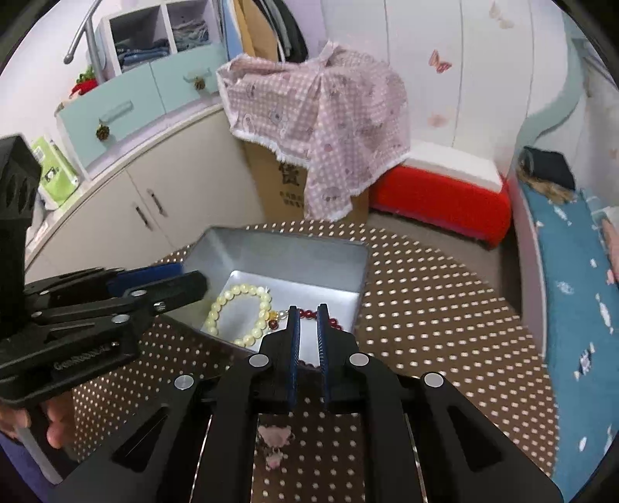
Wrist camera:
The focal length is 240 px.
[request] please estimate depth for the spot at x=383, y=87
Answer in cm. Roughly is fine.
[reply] 80
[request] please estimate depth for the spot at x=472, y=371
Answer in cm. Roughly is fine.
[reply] 14
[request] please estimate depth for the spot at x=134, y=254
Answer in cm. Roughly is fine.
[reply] 67
